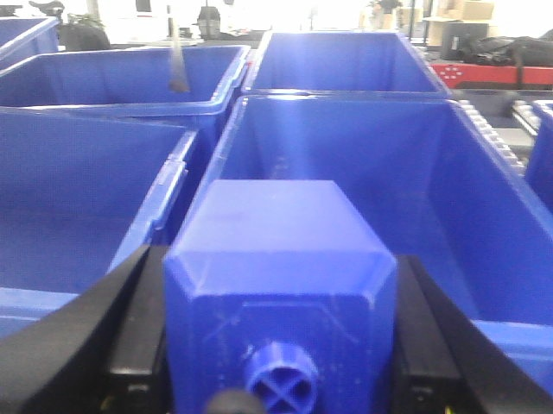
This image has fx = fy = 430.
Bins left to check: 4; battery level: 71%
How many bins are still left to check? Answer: There are 4 bins left to check.
distance camera pixel 238,252
[mm] No need to be exact. Say it as you would aloud. Answer: seventy-nine millimetres
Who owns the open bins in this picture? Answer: Can't tell from the photo.
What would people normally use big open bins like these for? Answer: Storing or sorting items.
Does the gap between the lens and pixel 326,159 exceed 400 millimetres? Answer: yes
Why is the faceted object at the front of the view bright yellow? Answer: It's actually blue, not yellow.
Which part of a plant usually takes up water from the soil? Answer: The roots.
Is pixel 212,146 nearer to the camera than the open blue bin at 380,165, or the other way round? Answer: pixel 212,146
Report the depth value at pixel 163,224. [mm] No need to be exact. Say it as you would aloud. Answer: four hundred twenty-five millimetres
